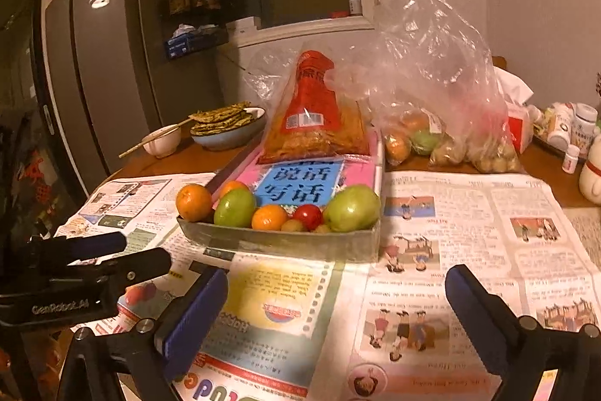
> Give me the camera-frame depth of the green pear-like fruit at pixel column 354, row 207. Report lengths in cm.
21.6 cm.
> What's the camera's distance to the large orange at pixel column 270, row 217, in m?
0.256 m.
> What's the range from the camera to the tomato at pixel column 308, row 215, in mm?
261 mm.
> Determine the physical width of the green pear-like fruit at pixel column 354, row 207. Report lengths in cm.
5.0 cm.
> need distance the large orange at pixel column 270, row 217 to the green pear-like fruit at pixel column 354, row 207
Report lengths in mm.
90 mm.
